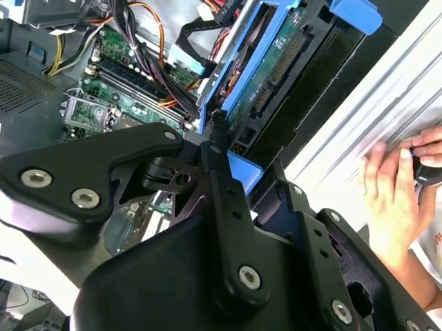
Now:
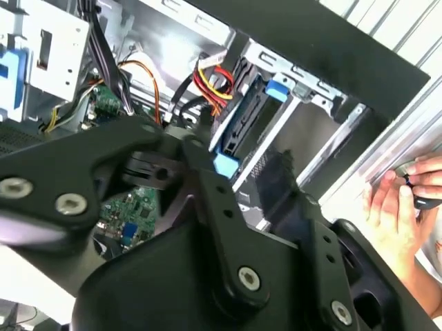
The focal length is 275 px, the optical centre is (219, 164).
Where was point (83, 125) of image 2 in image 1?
[86, 69]
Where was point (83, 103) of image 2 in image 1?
[88, 48]
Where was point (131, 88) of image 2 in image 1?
[137, 35]
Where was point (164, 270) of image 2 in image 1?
on the gripper
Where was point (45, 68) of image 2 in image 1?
out of view
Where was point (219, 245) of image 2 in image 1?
on the gripper
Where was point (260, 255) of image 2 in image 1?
on the gripper
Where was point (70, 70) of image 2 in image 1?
out of view
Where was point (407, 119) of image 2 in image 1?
[414, 87]
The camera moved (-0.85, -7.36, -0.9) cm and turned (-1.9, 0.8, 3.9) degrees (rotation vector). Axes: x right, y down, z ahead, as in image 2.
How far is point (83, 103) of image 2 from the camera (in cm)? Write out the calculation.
Same point in image 1: (88, 48)
Lens distortion: small
Without the rotation = (88, 48) rotated by (1.9, -0.8, -3.9) degrees = (73, 46)
Shift in y = 46 - 103 = -57 px
Pixels from centre = 46 - 164 = -118 px
Depth = (focal length · move down - pixels from centre · move ahead) / shift = (275 · (-7.36) - (-118) · (-0.9)) / (-57) = (-2024 - 106.2) / (-57) = -2130.2 / (-57) = 37.4 cm
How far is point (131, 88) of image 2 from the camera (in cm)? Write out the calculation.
Same point in image 1: (137, 35)
Lens distortion: small
Without the rotation = (137, 35) rotated by (1.9, -0.8, -3.9) degrees = (122, 29)
Shift in y = 29 - 88 = -59 px
Pixels from centre = 29 - 164 = -135 px
Depth = (focal length · move down - pixels from centre · move ahead) / shift = (275 · (-7.36) - (-135) · (-0.9)) / (-59) = (-2024 - 121.5) / (-59) = -2145.5 / (-59) = 36.4 cm
